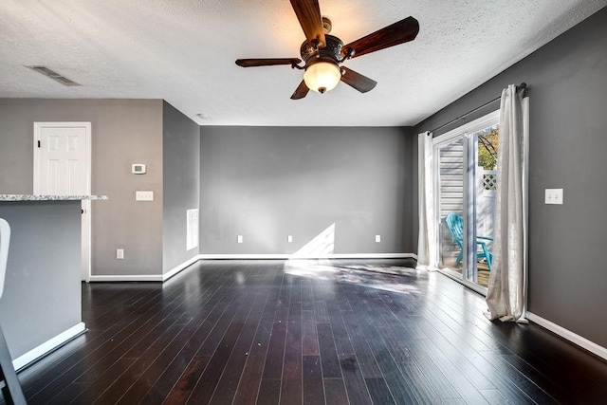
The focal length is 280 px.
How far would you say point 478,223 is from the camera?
12.0 feet

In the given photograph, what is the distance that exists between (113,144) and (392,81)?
3.69m

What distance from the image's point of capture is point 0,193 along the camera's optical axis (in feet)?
12.2

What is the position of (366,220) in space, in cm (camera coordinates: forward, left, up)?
(529, -117, -34)

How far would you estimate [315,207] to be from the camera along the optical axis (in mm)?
5289

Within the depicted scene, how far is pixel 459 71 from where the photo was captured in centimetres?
298

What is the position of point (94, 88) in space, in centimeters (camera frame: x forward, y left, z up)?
(346, 254, 138)

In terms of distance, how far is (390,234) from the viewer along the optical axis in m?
5.30

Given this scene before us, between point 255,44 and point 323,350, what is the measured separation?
2556 mm

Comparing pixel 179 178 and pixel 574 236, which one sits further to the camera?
pixel 179 178

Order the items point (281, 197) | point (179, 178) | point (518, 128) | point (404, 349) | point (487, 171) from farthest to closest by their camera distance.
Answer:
point (281, 197), point (179, 178), point (487, 171), point (518, 128), point (404, 349)

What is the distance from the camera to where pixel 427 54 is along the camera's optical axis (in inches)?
104

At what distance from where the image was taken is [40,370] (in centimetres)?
186

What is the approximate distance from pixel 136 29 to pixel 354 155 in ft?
12.5

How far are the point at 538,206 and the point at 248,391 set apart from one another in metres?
2.82

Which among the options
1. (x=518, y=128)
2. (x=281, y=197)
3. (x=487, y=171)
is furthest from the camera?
(x=281, y=197)

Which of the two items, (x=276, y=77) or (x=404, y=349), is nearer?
(x=404, y=349)

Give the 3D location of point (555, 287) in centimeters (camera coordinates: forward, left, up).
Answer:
(239, -212, -72)

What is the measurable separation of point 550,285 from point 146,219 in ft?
14.8

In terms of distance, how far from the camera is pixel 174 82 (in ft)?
10.7

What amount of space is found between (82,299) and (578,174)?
16.1 ft

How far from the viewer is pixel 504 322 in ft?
8.58
